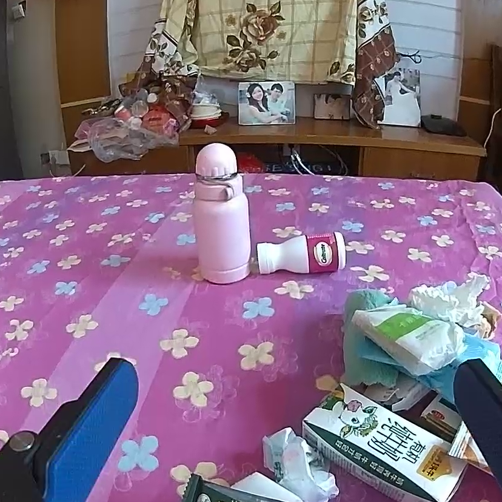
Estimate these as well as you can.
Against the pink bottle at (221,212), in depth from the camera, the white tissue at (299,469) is closer.
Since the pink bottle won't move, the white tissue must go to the left in the image to meet it.
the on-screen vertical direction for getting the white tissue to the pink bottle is up
